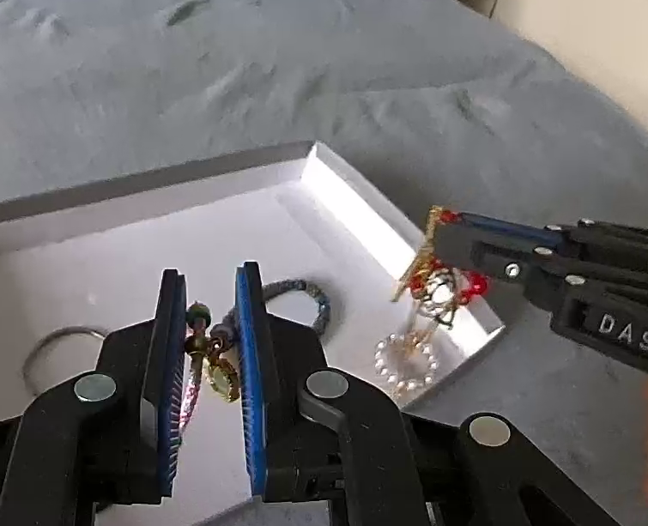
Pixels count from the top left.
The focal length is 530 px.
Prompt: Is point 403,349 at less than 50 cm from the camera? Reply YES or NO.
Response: YES.

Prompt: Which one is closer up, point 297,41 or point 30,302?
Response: Point 30,302.

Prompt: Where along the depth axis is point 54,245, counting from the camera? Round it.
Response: 28 cm.

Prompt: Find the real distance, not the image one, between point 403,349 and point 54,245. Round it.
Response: 21 cm.

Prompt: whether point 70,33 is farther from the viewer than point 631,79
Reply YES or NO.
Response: NO.

